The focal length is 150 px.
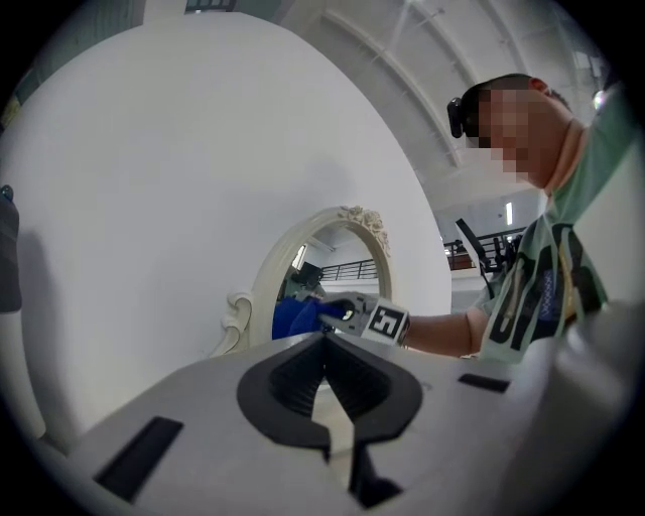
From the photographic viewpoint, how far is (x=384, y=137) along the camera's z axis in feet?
3.309

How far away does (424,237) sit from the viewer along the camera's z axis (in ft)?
3.509

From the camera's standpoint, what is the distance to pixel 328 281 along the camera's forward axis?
478mm

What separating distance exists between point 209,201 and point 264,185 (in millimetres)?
141

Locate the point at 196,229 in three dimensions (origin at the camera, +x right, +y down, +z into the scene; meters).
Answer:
(-0.262, -0.061, 0.258)

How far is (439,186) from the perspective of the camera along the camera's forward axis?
3861 millimetres

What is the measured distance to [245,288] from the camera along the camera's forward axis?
0.977 feet

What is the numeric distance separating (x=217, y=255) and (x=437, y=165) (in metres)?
5.599

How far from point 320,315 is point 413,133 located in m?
5.327

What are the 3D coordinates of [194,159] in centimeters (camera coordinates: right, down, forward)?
(-30.8, -23.7, 25.9)

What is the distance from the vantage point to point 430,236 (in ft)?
3.964

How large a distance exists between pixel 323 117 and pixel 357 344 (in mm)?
852

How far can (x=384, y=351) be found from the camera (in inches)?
3.04

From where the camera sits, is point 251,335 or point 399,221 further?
point 399,221

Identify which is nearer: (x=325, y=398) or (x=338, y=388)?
(x=338, y=388)

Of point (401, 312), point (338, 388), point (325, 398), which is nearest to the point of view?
point (338, 388)

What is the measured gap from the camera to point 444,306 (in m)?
1.279
